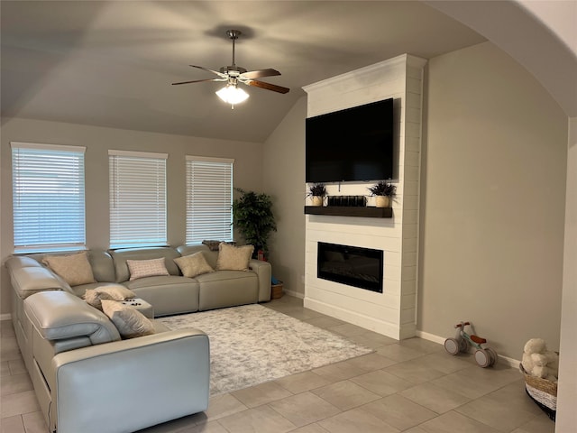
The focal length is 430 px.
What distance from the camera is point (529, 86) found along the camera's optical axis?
12.5 ft

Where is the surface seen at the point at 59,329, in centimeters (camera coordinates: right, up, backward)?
(-134, -66, -252)

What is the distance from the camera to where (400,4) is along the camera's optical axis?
10.8 ft

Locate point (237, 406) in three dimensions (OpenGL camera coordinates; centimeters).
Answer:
(-38, -141, -319)

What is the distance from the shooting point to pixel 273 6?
3.40m

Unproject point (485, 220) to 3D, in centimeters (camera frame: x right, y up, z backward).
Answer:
(191, -4, -416)

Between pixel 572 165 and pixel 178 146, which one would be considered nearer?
pixel 572 165

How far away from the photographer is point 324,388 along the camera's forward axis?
3.53m

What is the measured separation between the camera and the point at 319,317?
557 cm

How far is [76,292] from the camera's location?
4.95m

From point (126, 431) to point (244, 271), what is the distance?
3692mm

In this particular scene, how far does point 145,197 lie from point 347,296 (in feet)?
10.9

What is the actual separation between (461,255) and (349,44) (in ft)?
7.86

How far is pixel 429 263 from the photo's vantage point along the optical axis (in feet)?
15.4

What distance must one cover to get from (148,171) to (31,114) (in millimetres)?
1648

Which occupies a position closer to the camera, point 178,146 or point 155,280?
point 155,280

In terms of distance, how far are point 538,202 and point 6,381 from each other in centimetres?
475

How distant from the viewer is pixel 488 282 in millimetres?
4152

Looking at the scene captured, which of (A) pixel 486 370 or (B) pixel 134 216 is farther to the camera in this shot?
(B) pixel 134 216

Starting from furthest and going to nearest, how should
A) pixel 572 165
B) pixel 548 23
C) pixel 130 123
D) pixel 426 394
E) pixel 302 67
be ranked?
pixel 130 123 → pixel 302 67 → pixel 426 394 → pixel 572 165 → pixel 548 23

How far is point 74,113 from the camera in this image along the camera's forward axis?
18.3 ft

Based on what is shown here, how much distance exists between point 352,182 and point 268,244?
2.50 meters

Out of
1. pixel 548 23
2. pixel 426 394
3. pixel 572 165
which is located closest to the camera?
pixel 548 23
